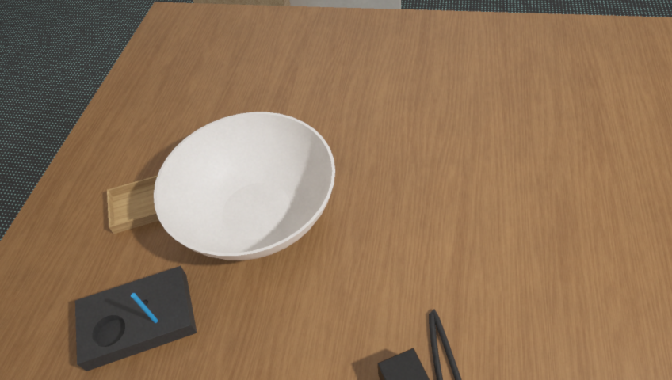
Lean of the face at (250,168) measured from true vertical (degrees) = 52
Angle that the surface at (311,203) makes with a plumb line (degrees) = 46
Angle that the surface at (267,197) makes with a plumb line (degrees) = 90
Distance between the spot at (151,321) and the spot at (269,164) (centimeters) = 22.0
